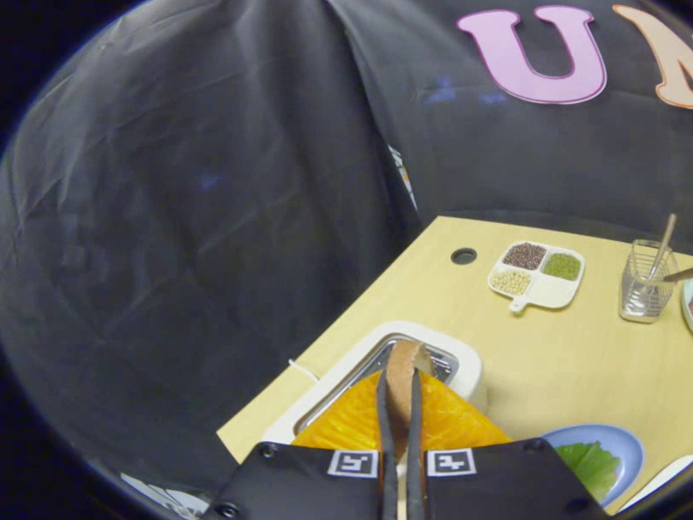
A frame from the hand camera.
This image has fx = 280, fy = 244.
Quick one: the surface at column 578, row 383 or the surface at column 266, row 129, which is farther out from the camera?
Answer: surface at column 266, row 129
Quick one: the surface at column 288, row 275 or the surface at column 220, row 145, which is farther out from the camera?
Answer: surface at column 288, row 275
Quick one: the surface at column 268, row 367 or the surface at column 508, row 184, which is farther out from the camera?
Answer: surface at column 268, row 367
how far between the surface at column 266, row 129 and the surface at column 508, row 184
(Unit: cm) Round it. Number only.
Answer: 61
In three-dimensional space, how far apart are the surface at column 283, row 199 and the surface at column 288, row 275 in cm? Round it. Number only.
Answer: 22
What is the true 3D distance from the surface at column 220, row 145 to the surface at column 268, row 367 in cm? Round it. Number only.
Answer: 67
Depth to the surface at column 283, row 199, please. (Unit: cm) Round it. Number only.
Answer: 67
